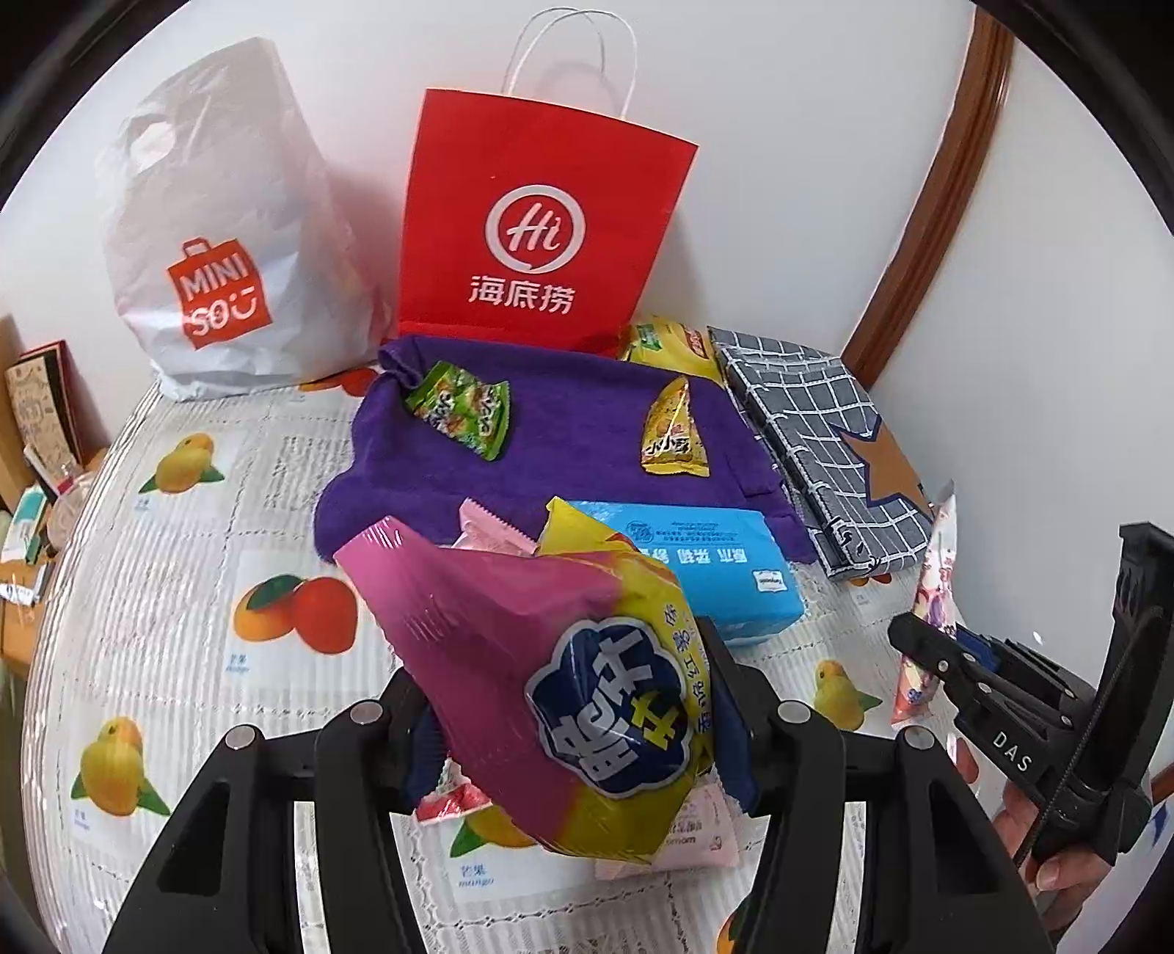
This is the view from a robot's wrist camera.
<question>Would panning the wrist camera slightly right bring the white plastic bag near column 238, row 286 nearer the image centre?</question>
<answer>No.</answer>
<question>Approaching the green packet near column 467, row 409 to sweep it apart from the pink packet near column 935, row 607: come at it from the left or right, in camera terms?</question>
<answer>Right.</answer>
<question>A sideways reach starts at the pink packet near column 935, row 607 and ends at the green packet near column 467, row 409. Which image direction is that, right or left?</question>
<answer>Left.</answer>
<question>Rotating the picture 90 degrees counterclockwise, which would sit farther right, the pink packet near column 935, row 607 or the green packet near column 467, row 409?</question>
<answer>The pink packet.</answer>
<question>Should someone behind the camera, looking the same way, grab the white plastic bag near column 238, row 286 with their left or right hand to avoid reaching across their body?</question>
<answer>Left.</answer>
